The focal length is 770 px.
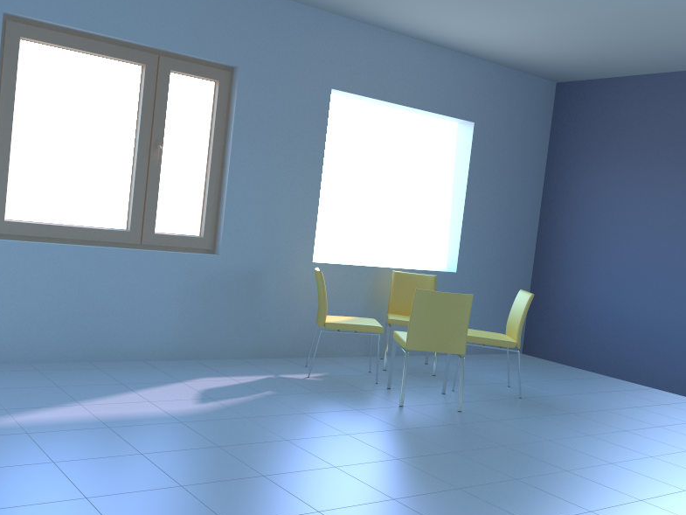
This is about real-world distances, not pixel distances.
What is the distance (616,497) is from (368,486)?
1.09 m

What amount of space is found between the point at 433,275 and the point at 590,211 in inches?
66.0

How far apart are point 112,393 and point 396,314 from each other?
2.49m

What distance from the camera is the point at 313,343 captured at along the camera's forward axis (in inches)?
212

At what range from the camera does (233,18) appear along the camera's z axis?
16.8 feet

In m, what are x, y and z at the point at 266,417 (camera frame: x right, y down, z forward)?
(-0.39, 0.82, 3.95)

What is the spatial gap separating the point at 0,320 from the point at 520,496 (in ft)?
9.99

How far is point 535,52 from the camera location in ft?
19.7

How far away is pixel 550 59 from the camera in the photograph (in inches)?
245

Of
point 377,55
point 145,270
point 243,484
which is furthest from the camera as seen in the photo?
point 377,55

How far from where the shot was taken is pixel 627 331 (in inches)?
249

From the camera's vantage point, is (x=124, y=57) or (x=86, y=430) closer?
(x=86, y=430)

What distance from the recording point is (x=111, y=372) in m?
4.58

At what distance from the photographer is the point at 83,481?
2799mm

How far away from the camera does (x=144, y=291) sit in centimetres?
495

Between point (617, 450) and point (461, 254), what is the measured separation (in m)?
2.76

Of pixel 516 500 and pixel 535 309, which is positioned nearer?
pixel 516 500

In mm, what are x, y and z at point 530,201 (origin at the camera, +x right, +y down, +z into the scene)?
(1694, -506, 7019)

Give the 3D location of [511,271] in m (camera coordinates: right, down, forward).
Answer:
(1.52, 0.13, 6.98)

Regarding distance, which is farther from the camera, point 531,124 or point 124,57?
point 531,124

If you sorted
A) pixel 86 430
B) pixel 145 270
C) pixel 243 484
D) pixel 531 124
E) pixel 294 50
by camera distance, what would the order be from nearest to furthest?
pixel 243 484 < pixel 86 430 < pixel 145 270 < pixel 294 50 < pixel 531 124

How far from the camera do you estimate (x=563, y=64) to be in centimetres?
631

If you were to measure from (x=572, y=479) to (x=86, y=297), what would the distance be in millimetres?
2982
